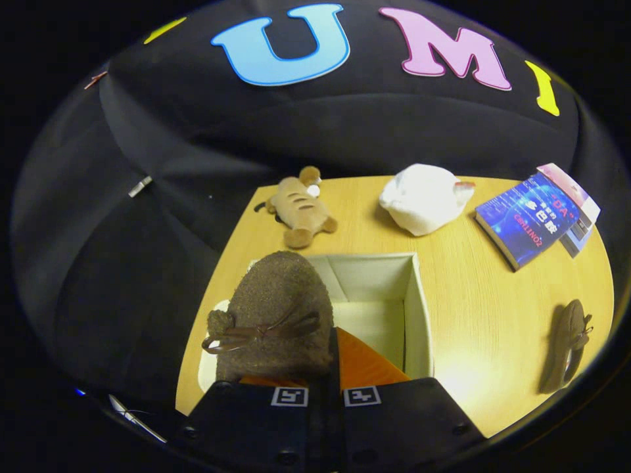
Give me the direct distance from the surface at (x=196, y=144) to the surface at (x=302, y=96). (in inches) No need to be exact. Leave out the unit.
16
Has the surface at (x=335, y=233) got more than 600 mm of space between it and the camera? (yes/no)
No
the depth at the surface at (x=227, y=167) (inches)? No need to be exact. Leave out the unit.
27
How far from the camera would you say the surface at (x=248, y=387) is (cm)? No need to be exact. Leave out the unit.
6
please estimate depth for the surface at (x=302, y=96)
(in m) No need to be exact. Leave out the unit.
0.44
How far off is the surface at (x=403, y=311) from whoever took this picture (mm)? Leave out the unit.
297
